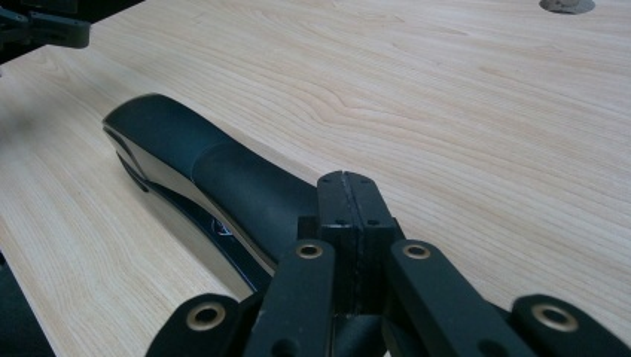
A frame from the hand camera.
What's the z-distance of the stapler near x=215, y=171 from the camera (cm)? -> 17.4 centimetres
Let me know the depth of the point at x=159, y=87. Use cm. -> 34.1 centimetres
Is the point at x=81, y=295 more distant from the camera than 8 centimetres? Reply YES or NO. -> YES
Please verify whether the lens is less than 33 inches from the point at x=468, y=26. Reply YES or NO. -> YES
